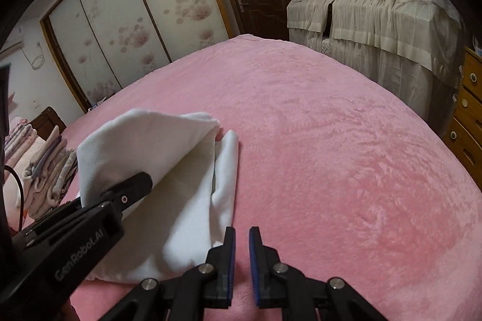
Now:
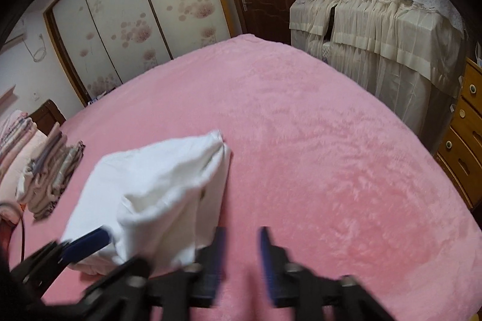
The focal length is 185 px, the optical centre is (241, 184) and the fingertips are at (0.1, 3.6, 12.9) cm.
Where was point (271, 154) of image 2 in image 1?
[285, 143]
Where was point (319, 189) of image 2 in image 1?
[340, 176]
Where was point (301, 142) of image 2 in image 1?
[316, 130]
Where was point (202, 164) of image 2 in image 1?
[211, 154]
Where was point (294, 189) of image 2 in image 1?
[314, 177]
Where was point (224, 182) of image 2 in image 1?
[236, 173]
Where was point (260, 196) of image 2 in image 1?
[277, 186]
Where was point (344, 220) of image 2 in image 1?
[371, 207]
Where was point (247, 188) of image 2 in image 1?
[262, 178]
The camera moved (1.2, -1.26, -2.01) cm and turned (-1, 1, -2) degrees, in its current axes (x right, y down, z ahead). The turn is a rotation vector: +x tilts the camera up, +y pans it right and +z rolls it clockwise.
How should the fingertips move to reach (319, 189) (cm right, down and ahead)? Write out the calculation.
In image 1: (340, 176)
Lens distortion: too large to triangulate
Depth by eye ~ 18.4 cm
Right of the camera ~ 8.3 cm
Down from the camera ~ 0.6 cm
Offset = (right, down, depth) - fingertips = (8.3, 0.6, 18.4) - (0.1, 3.6, 12.9) = (8.2, -3.0, 5.5) cm
Between the fingers? no
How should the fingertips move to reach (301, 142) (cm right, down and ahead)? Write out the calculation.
In image 1: (316, 130)
Lens distortion: too large to triangulate
Depth by eye ~ 23.0 cm
Right of the camera ~ 7.9 cm
Down from the camera ~ -5.4 cm
Offset = (right, down, depth) - fingertips = (7.9, -5.4, 23.0) - (0.1, 3.6, 12.9) = (7.8, -9.0, 10.1) cm
Between the fingers? no
